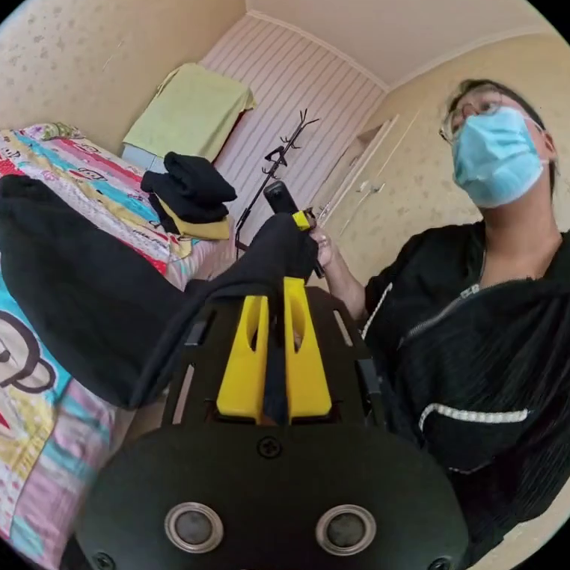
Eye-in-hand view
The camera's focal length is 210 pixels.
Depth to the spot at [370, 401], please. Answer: Estimated at 6.3cm.
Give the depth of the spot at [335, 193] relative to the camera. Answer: It's about 195.7cm away.
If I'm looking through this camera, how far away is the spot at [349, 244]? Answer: 130.8cm, roughly.
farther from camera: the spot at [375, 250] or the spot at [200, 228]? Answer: The farther one is the spot at [375, 250].
